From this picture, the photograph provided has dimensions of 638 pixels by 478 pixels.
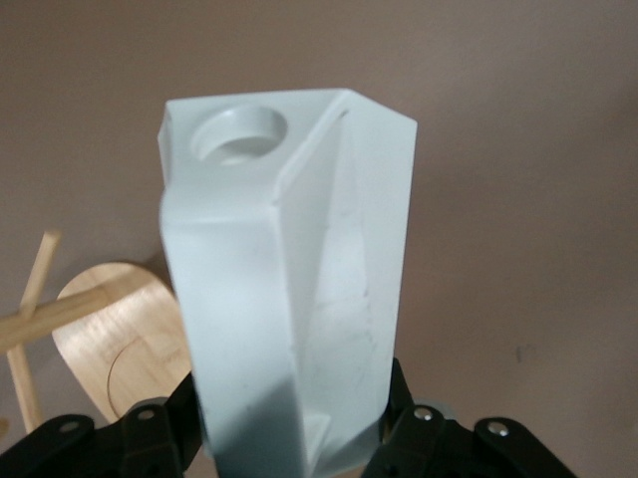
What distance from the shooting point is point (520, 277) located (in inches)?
18.82

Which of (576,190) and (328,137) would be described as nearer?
(328,137)

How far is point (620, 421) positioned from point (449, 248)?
32.8 cm

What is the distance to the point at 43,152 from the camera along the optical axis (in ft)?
1.347

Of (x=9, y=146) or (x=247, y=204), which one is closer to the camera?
(x=247, y=204)

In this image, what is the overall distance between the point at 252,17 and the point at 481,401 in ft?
1.746

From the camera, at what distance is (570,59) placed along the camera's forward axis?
0.478 m

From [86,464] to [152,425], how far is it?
0.017 metres

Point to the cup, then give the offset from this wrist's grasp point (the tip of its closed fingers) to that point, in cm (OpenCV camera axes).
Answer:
(290,300), offset (0.3, -4.9, -7.2)

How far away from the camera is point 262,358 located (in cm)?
9.6

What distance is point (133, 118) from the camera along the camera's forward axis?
42.0 centimetres

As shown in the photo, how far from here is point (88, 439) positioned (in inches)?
4.13

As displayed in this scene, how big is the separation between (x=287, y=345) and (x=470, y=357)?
0.438 metres

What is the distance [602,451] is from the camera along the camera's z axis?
0.498 metres

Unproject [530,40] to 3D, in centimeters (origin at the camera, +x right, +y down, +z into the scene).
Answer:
(25.7, -25.0, 47.2)

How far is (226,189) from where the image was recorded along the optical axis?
0.271 ft

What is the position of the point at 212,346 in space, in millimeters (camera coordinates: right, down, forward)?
(-27, 25, 94)

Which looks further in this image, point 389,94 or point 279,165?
point 389,94
